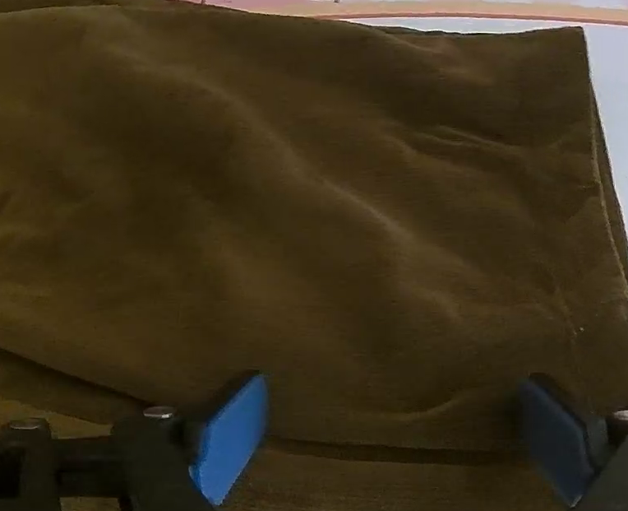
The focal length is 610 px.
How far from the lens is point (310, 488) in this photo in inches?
5.42

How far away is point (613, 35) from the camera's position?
10.07 inches

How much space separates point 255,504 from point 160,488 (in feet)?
0.223

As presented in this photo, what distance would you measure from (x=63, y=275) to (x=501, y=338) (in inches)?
4.84

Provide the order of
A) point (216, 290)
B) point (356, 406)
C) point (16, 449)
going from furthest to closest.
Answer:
point (216, 290) > point (356, 406) > point (16, 449)

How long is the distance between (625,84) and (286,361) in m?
0.194

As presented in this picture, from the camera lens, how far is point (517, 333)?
0.144 m

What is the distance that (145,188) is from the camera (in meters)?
0.198

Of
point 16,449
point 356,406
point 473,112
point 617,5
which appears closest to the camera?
point 16,449

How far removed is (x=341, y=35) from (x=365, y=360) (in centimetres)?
12.5

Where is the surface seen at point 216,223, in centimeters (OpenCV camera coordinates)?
(-3.0, -1.0, 18.6)

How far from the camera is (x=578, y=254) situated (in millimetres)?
155

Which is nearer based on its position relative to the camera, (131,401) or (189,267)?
(131,401)

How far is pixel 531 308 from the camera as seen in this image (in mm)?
149

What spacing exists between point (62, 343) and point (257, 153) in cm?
8.4

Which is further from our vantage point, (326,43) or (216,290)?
(326,43)

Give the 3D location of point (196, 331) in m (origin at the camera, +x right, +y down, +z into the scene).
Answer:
(-0.030, 0.019, 0.157)

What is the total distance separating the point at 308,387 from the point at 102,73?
141 millimetres

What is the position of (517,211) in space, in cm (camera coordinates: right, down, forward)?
(5.7, -1.3, 16.7)

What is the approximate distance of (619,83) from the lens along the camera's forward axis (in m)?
0.236

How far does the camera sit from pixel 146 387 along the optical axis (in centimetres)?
15.1

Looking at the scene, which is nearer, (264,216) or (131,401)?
(131,401)

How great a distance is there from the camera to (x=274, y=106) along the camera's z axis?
0.211 metres
